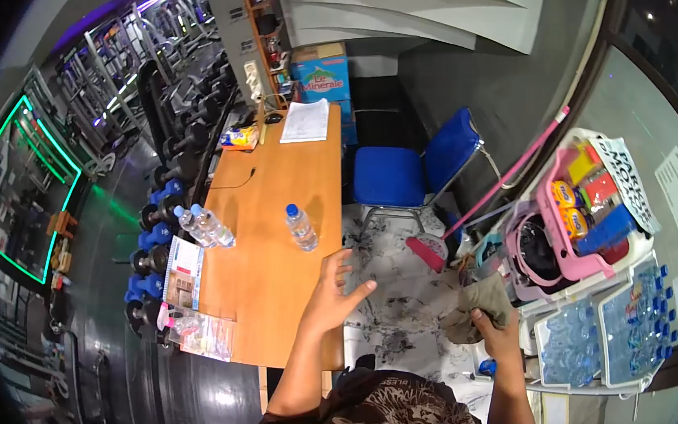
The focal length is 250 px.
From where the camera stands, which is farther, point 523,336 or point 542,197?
point 523,336

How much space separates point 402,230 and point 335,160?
0.90 meters

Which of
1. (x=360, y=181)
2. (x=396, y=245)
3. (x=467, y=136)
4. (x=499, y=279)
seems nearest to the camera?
(x=499, y=279)

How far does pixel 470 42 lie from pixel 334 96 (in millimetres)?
1031

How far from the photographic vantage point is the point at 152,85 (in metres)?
1.32

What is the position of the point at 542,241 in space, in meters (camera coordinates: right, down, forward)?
(0.812, 0.115, 0.759)

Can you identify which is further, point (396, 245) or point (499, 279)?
point (396, 245)

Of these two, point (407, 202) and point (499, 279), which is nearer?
point (499, 279)

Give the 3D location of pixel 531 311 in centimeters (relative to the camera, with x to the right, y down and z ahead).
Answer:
(73.0, 37.8, 69.8)

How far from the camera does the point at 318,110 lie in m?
1.28

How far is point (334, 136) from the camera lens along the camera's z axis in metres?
1.15

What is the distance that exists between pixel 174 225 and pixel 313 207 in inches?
24.10

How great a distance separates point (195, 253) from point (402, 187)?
106.8cm

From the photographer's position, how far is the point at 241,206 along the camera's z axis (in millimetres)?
999

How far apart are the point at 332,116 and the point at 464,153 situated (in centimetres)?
67.7

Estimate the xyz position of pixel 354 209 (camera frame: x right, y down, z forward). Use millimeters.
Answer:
(128, -21, 2112)

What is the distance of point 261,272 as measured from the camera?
0.82 m

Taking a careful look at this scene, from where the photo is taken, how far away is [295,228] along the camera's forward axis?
717mm

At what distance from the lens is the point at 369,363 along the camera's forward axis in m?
1.31

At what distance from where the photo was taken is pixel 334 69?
1.53 meters

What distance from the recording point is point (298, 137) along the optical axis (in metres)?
1.18

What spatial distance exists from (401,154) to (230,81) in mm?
1330

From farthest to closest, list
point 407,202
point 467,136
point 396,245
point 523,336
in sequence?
point 396,245 → point 407,202 → point 467,136 → point 523,336
